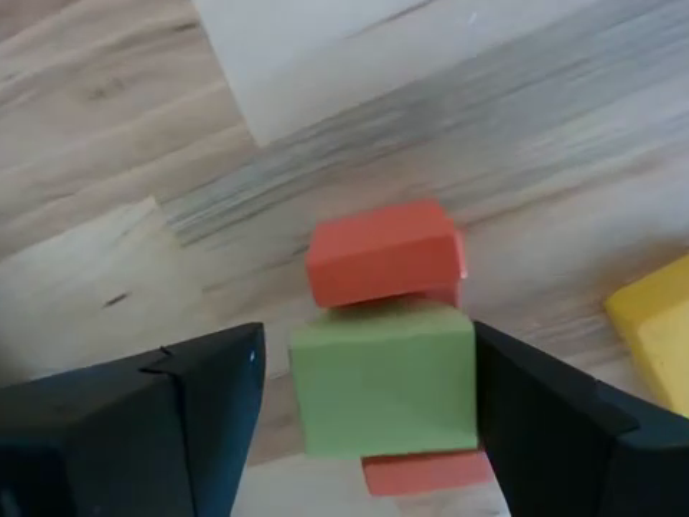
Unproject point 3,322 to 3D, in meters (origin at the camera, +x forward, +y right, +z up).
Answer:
(0.126, -0.097, -0.018)

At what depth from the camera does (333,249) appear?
9.8cm

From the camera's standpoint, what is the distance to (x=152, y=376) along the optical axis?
0.203ft

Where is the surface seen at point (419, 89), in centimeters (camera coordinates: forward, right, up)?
(10.6, 1.7, 3.8)

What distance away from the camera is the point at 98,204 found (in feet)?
0.376

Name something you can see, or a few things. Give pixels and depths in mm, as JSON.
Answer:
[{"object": "small light green cube", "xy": [383, 376], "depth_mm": 91}]

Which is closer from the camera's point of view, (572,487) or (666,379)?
(572,487)

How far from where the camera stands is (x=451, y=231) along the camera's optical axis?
0.092 metres

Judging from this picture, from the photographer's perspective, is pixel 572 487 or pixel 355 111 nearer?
pixel 572 487

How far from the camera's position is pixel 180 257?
11.9cm

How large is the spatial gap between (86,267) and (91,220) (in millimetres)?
14

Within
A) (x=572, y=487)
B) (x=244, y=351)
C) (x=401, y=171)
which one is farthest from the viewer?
(x=401, y=171)

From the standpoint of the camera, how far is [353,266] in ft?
0.308

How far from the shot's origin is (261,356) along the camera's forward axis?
0.331 ft

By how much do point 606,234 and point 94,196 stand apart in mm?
128

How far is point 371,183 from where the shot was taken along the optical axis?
113 millimetres

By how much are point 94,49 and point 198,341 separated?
0.230 ft

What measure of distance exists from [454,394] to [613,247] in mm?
60
